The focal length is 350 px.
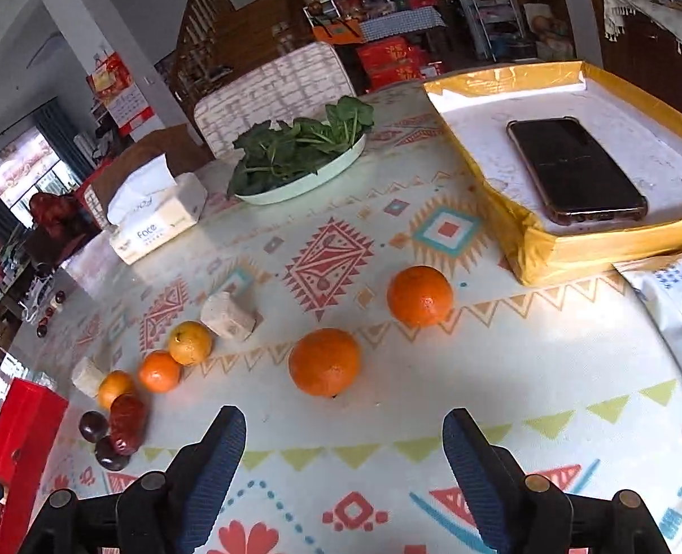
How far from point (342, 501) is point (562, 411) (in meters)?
0.110

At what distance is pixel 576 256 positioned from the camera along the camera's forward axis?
14.7 cm

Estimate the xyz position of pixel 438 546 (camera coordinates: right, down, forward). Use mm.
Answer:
(41, 109, 106)

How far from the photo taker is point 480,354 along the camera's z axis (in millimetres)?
163

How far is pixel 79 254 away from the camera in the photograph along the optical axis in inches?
31.25

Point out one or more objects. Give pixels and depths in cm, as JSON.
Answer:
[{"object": "beige chunk", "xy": [228, 316], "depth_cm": 22.4}, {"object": "orange", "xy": [324, 361], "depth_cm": 16.4}, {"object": "tissue box", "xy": [156, 219], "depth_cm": 41.9}, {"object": "yellow tray", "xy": [630, 236], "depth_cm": 13.0}, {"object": "phone", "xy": [573, 168], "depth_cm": 21.3}]

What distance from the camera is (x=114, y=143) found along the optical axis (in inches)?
94.12

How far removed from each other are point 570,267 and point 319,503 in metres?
0.175

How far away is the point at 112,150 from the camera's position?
242.9 cm

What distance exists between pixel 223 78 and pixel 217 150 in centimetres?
317.2

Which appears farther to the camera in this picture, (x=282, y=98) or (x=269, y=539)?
(x=282, y=98)

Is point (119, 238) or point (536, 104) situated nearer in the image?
point (536, 104)

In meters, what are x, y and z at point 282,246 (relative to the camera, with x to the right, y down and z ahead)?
(-0.052, -0.028, 0.307)

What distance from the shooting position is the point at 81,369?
0.265 metres

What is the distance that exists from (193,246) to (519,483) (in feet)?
1.348

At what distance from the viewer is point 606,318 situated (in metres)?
0.143

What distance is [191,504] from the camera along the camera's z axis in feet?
0.203

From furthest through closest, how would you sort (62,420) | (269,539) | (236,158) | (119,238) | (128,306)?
(236,158) > (119,238) > (128,306) > (62,420) > (269,539)
